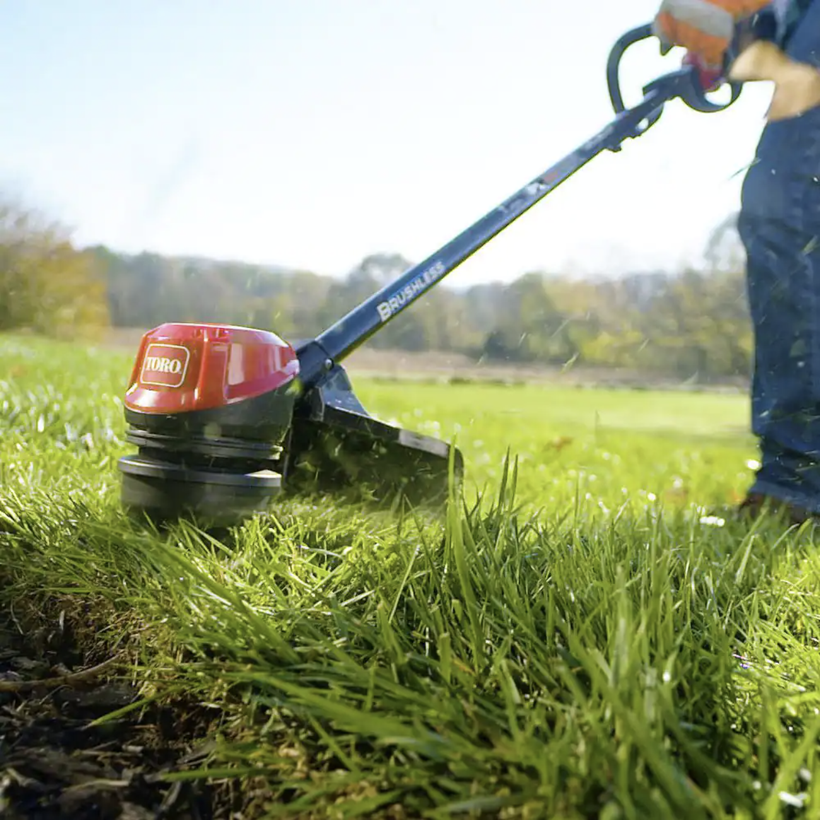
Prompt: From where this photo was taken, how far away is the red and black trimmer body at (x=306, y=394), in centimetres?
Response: It's 146.1 centimetres away.

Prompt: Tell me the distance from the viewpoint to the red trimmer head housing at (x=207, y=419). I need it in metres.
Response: Close to 1.342 metres.

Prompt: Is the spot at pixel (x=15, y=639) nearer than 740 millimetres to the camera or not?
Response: Nope.

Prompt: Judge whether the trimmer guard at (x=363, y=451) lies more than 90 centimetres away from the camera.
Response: Yep.

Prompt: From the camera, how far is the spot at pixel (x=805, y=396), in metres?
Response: Roughly 1.735 metres.

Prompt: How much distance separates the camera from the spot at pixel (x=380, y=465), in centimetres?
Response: 151.8 centimetres, roughly.

